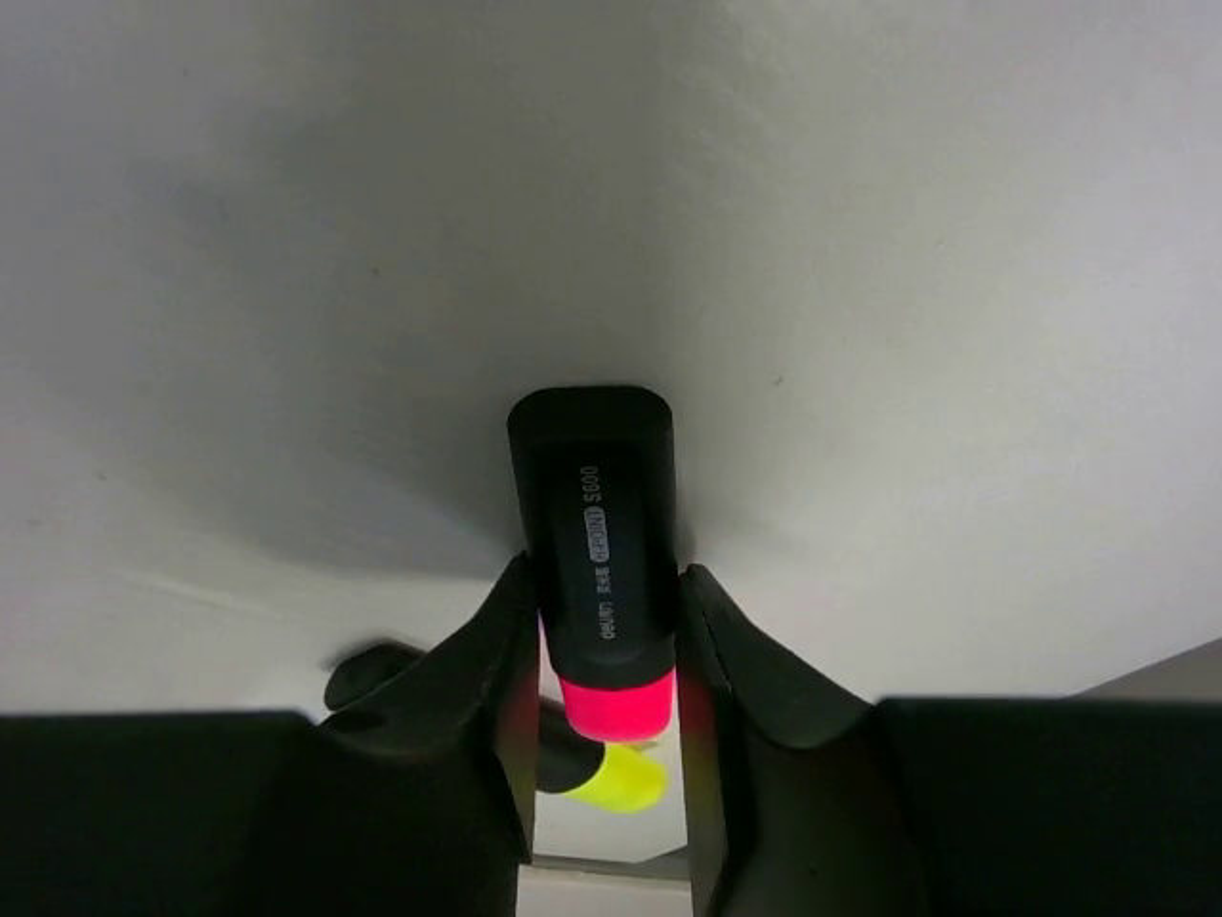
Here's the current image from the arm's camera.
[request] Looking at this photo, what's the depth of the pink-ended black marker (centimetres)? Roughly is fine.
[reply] 11
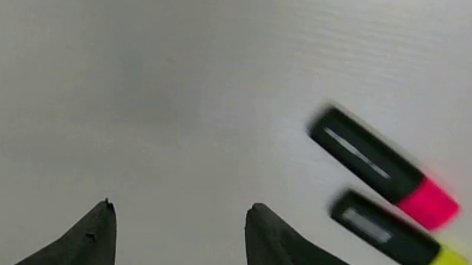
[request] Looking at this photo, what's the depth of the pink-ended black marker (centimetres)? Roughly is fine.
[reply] 28
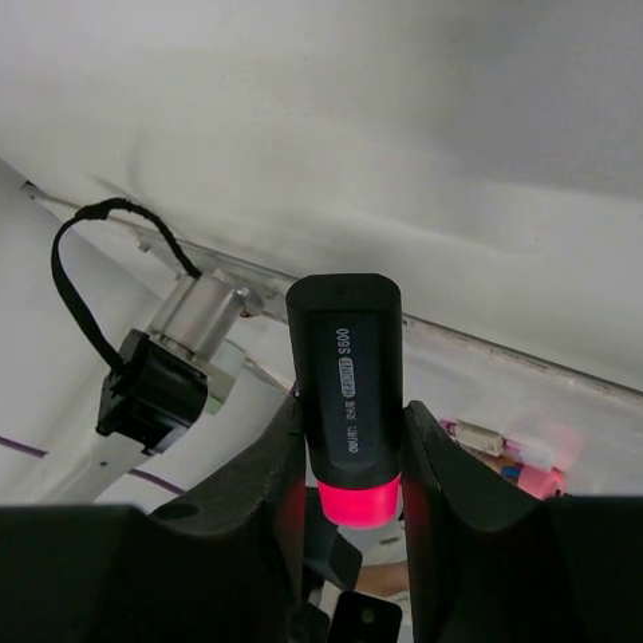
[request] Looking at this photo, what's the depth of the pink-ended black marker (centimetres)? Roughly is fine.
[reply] 11
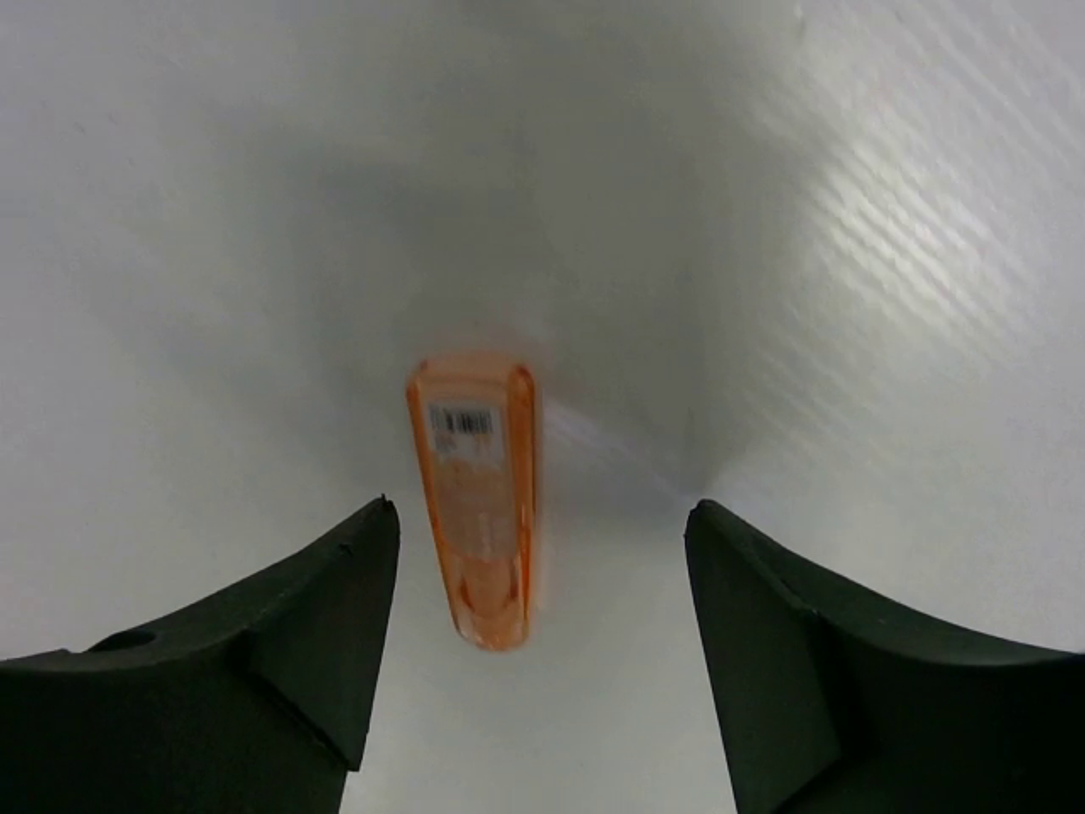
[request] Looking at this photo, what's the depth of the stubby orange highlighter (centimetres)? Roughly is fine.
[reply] 14
